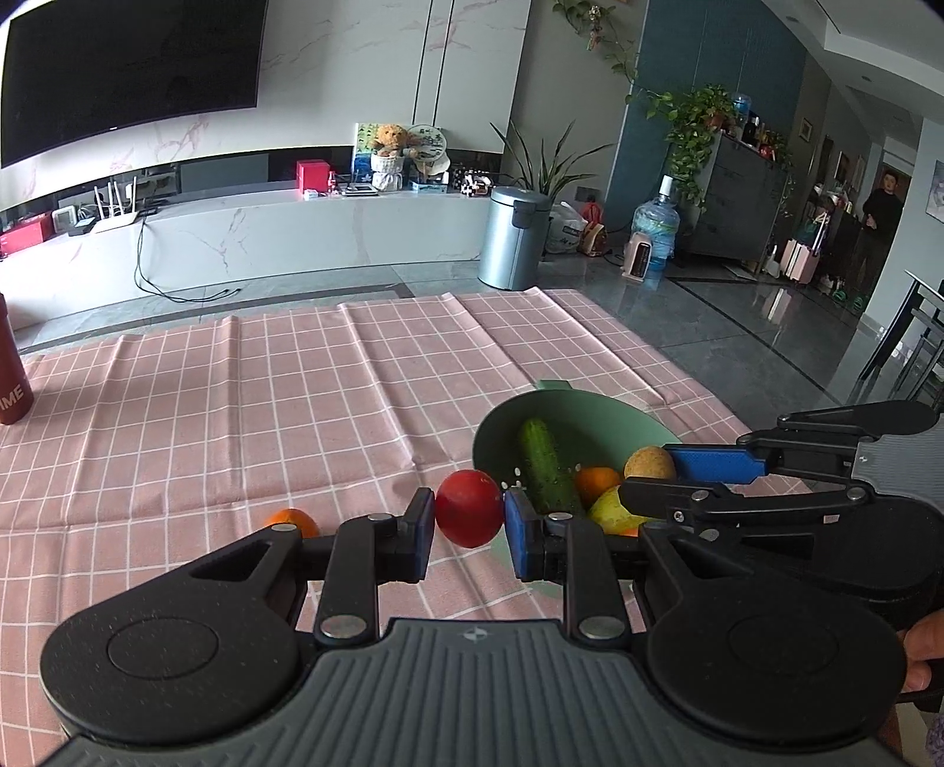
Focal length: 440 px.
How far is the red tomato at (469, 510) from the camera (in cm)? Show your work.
Physical span ≈ 2.8 cm
Endpoints: (469, 469), (469, 548)
Span in pixels = 548 − 469 = 79 px
Depth = focal length × physical span ÷ span in pixels = 440 × 2.8 ÷ 79 = 15.6 cm
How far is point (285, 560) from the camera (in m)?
0.08
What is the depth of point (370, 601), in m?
0.07
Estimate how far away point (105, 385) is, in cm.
40.2
